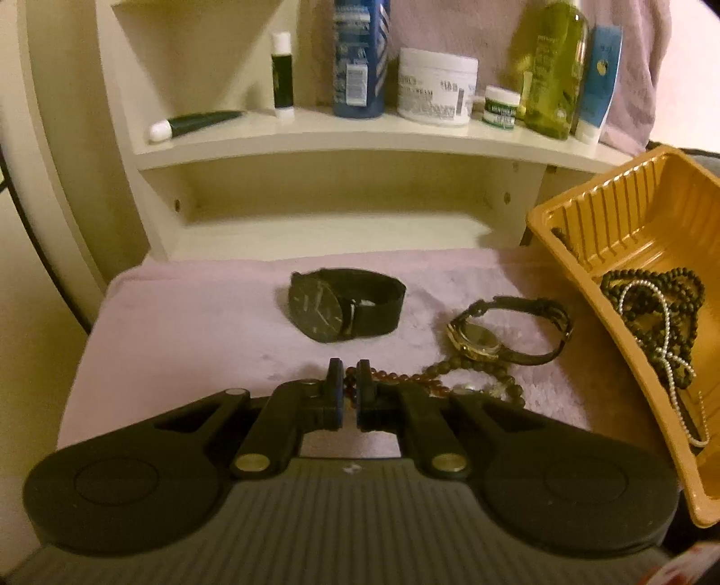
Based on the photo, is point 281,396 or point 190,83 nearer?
point 281,396

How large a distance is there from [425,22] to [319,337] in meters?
0.261

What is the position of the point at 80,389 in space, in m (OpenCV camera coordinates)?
(-0.173, 0.066, 0.154)

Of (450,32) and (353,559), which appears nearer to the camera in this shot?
(353,559)

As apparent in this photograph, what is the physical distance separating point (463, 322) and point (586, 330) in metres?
0.105

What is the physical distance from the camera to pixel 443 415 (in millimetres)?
87

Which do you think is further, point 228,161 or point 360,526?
point 228,161

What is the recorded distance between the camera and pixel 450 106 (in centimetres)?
21.4

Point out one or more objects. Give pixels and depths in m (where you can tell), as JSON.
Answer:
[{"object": "cream shelf", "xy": [360, 135], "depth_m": 0.209}, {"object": "brown bead bracelet", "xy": [396, 377]}, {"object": "pink towel", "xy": [189, 342], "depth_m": 0.191}, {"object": "gold-faced watch", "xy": [500, 333], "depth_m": 0.203}, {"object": "black watch", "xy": [342, 306], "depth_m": 0.183}, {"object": "blue bottle", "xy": [360, 59], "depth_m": 0.196}]

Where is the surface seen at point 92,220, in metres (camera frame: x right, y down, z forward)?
(-0.309, -0.078, 0.305)

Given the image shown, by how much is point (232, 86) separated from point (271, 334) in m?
0.220

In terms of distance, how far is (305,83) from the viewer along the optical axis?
24.8 centimetres

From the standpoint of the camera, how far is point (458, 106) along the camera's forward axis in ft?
0.705

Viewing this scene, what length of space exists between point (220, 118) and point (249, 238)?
0.108 m

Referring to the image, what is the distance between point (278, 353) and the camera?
190mm

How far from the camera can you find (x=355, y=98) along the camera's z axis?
8.53 inches

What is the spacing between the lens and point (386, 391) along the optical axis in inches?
4.10

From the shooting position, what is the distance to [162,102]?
0.217m
